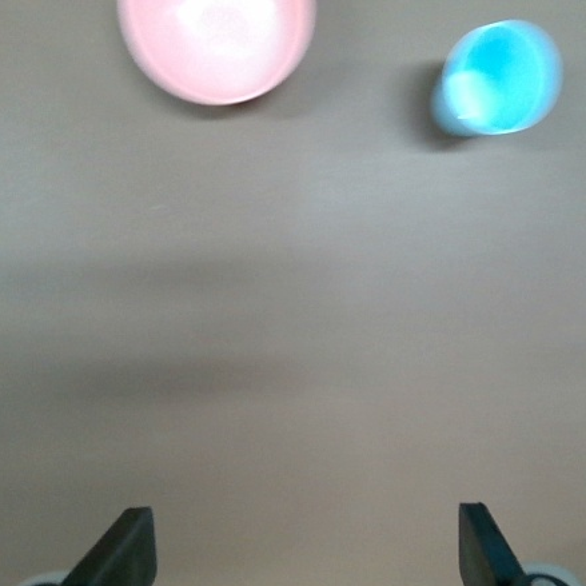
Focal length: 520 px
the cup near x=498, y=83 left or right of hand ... right
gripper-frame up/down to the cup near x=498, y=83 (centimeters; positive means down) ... -22.9
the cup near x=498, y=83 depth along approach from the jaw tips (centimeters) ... 29.8
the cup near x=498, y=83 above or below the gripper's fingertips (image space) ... above
